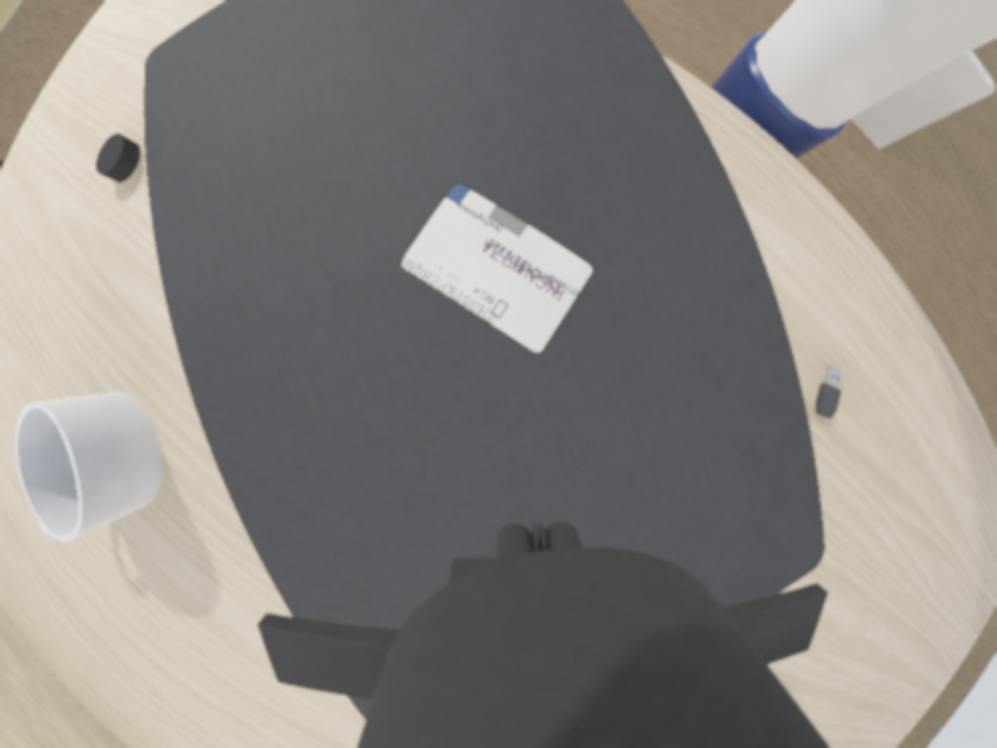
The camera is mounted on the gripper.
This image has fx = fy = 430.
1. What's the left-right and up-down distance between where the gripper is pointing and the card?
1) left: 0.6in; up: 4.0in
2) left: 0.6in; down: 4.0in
1) left: 0.6in; up: 4.0in
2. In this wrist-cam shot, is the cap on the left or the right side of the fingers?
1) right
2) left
2) left
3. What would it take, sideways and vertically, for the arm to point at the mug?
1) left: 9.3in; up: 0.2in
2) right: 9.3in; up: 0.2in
1) left: 9.3in; up: 0.2in
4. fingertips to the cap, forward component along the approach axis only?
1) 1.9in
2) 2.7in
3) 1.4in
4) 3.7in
2) 2.7in
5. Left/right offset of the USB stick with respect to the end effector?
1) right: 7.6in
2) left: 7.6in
1) right: 7.6in
